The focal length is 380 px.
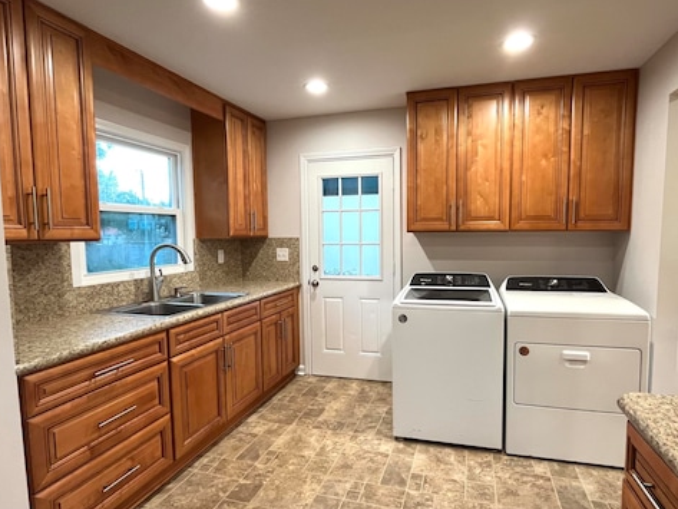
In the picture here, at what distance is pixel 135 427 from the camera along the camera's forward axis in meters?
1.87

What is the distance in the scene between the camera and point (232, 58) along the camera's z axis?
7.63 feet

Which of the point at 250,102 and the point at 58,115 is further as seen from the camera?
the point at 250,102

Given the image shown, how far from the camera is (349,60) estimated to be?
2337mm

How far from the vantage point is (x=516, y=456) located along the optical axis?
2.21m

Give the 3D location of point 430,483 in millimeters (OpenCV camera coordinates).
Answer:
(505, 1244, 2004)

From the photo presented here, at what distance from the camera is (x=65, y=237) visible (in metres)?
1.89

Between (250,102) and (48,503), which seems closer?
(48,503)

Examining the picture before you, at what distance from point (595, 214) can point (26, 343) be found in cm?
324

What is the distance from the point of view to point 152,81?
2.43m

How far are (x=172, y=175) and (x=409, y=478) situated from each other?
2742 millimetres

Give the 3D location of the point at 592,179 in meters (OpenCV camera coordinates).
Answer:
(1.75, -0.51, 2.49)

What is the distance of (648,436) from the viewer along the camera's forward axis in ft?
2.88

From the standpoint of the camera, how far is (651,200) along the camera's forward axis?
2.12 m

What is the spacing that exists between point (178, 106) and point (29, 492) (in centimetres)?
259

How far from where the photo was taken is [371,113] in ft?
10.8

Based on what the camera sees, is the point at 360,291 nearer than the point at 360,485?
No

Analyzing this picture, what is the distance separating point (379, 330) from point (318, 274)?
0.76 meters

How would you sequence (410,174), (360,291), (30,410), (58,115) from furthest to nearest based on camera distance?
(360,291) > (410,174) > (58,115) > (30,410)

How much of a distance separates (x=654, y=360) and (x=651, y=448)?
60.7 inches

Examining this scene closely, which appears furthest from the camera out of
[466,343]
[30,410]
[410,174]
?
[410,174]

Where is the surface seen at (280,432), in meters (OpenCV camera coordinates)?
(-0.39, 1.21, 2.61)

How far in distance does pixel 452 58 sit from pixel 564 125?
3.10ft
